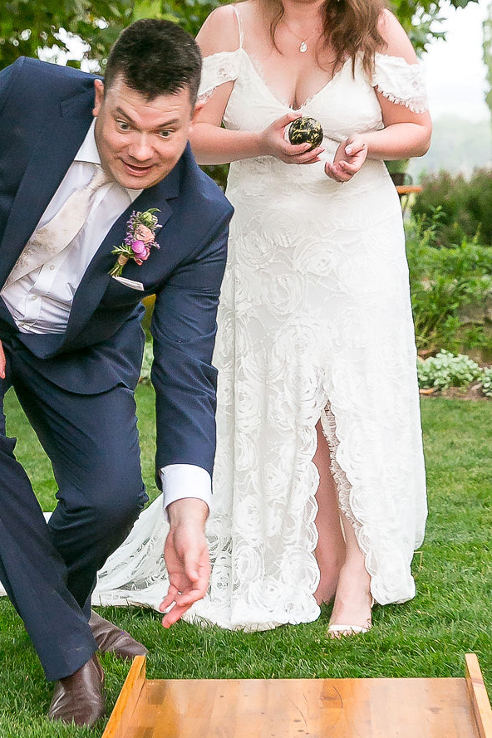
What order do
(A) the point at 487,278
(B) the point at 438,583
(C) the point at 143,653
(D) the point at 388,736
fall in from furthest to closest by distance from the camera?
(A) the point at 487,278
(B) the point at 438,583
(C) the point at 143,653
(D) the point at 388,736

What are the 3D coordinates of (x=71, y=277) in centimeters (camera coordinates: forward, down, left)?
(373, -25, 47)

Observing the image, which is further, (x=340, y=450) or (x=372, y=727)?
(x=340, y=450)

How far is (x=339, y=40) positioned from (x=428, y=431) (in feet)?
12.6

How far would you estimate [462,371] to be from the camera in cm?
951

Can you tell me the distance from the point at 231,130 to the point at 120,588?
1.66 meters

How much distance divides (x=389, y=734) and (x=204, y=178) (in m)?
1.55

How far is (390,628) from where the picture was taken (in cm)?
443

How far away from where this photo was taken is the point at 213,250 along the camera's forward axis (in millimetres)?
3743

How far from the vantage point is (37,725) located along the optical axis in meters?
3.57

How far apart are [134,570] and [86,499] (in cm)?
127

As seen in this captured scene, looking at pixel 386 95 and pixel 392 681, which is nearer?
pixel 392 681

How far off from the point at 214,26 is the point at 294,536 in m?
1.76

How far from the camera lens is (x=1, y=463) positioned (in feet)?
11.8

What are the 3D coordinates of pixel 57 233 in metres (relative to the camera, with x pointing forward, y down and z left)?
(3.66, -0.36, 0.50)

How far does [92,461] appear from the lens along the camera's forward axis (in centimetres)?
377

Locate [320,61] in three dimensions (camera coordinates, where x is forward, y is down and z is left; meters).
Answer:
(4.64, -1.03, -0.25)

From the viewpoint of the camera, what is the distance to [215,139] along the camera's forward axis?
14.9ft

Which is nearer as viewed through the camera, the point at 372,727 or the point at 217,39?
the point at 372,727

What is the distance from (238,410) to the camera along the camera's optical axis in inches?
186

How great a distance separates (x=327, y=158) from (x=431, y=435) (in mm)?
3604

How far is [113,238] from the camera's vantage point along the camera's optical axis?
3.55 meters

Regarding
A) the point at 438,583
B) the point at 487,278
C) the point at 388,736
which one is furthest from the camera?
the point at 487,278
